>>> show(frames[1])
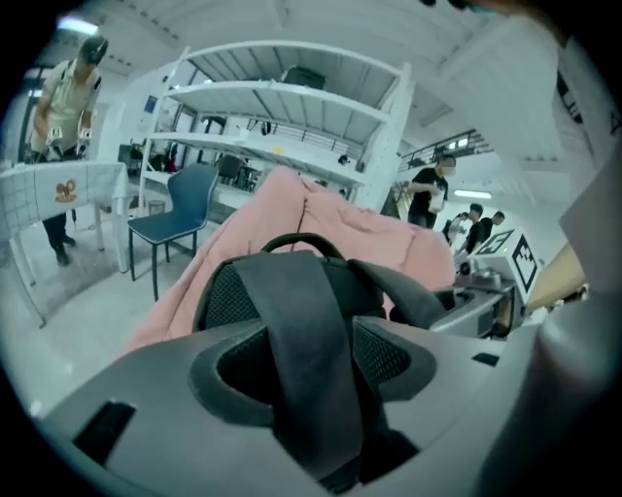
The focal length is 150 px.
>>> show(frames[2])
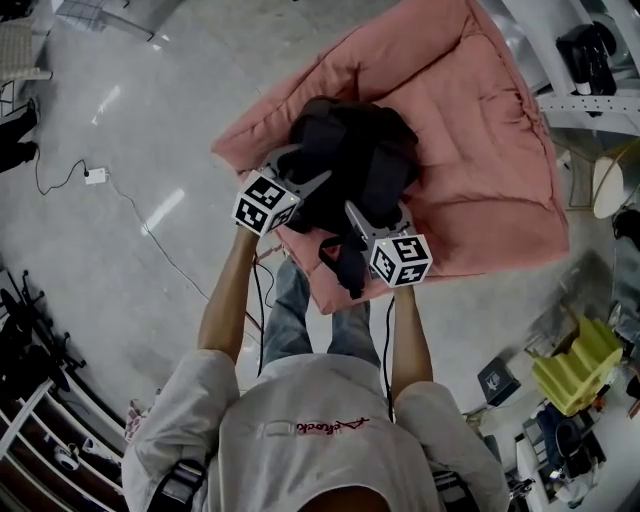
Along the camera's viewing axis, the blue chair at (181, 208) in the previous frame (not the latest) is 82 centimetres out.
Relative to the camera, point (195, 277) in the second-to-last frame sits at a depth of 21 centimetres.
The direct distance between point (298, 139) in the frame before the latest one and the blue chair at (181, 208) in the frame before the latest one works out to 702 centimetres.
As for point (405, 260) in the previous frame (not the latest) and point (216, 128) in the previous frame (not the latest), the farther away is point (216, 128) in the previous frame (not the latest).
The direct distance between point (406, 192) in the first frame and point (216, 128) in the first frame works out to 831 centimetres.
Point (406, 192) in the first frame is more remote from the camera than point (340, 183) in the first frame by 352 centimetres.
